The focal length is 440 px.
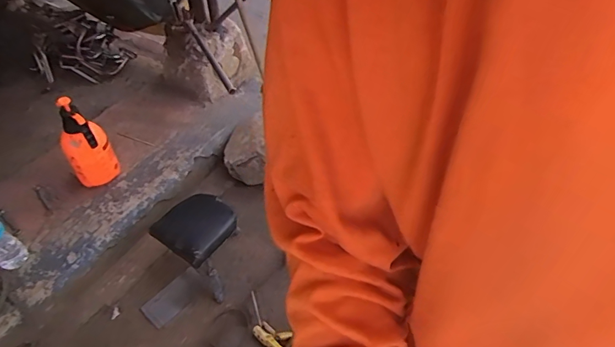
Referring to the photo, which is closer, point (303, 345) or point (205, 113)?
point (303, 345)

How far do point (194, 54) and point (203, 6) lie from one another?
18.1cm

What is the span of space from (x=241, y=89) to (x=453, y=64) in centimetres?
165.9

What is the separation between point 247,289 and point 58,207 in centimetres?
66.1

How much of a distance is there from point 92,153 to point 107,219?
0.21 metres

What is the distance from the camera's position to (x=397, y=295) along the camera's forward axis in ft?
1.04

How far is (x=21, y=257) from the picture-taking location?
1.25m

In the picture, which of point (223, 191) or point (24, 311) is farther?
point (223, 191)

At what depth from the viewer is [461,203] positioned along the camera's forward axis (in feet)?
0.61

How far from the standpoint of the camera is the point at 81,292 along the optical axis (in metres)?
1.27

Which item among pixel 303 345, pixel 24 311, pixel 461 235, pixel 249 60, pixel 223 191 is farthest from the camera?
pixel 249 60

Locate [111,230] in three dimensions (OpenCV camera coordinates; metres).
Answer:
(-0.605, 0.177, 1.332)

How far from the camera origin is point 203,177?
156.6 centimetres

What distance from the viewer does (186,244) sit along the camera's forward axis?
1.22 metres

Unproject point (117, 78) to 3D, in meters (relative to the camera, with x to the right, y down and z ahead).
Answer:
(-0.827, -0.414, 1.882)

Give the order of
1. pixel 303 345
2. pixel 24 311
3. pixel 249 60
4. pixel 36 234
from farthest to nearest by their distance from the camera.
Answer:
pixel 249 60 > pixel 36 234 > pixel 24 311 > pixel 303 345

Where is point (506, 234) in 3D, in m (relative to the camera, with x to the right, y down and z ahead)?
(0.080, 0.025, 0.178)

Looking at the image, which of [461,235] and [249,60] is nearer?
[461,235]

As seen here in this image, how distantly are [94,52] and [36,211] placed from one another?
780 mm

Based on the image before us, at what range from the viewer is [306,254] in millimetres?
309

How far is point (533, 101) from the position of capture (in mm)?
138

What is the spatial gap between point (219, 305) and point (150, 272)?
263mm

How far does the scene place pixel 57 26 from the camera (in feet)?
5.95
